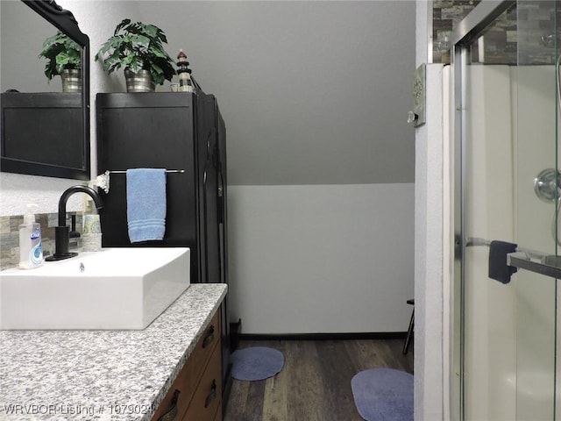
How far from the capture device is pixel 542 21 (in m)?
0.98

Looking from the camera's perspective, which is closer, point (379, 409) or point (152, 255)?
point (152, 255)

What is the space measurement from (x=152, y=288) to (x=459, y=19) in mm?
1561

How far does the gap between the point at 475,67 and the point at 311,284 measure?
6.87ft

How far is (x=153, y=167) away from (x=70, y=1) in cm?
72

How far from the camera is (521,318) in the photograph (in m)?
1.12

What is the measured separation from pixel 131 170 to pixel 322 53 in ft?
4.52

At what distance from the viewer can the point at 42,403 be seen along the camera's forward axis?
49cm

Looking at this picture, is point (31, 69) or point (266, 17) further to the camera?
point (266, 17)

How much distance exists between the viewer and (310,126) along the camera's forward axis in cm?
236

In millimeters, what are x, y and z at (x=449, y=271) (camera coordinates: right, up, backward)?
(710, -256, -1343)

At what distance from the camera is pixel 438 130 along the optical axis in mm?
1332

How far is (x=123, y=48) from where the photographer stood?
1.44 metres

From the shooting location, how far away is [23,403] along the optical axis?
490 mm

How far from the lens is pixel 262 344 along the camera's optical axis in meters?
2.76

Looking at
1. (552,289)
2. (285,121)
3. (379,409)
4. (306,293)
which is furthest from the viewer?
(306,293)

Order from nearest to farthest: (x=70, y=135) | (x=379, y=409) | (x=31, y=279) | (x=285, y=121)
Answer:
(x=31, y=279)
(x=70, y=135)
(x=379, y=409)
(x=285, y=121)

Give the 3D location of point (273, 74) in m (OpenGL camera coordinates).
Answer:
(-0.04, 0.89, -2.08)

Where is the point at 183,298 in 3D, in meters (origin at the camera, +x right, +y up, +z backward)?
(-0.31, -0.28, -1.02)

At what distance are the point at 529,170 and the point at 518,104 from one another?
24 cm

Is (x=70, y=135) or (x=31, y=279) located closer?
(x=31, y=279)

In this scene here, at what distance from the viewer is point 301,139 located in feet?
8.02

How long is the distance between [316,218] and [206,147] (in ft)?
5.10
